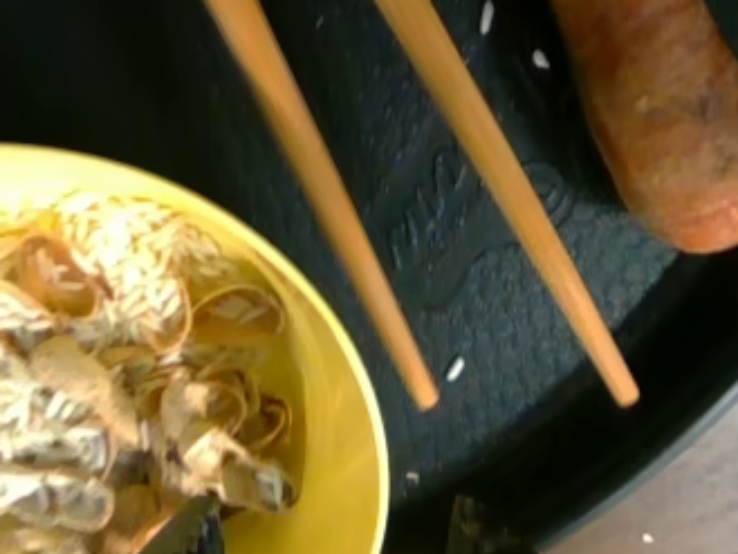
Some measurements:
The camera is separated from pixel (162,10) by 14.2 centimetres.
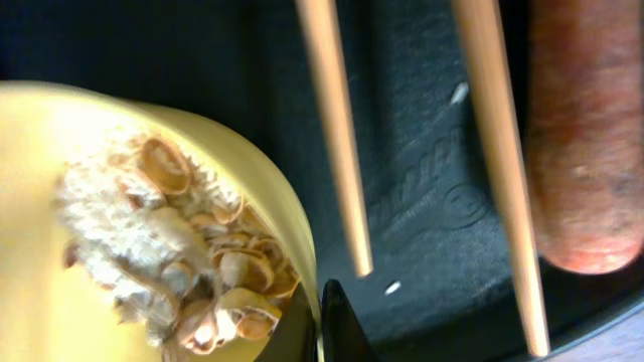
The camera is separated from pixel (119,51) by 10.8 centimetres.
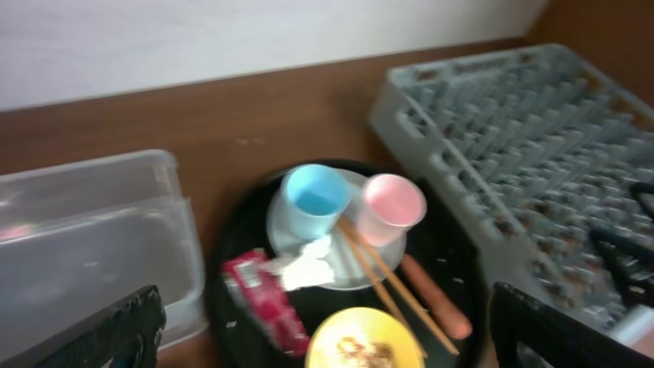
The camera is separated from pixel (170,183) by 36.8 centimetres.
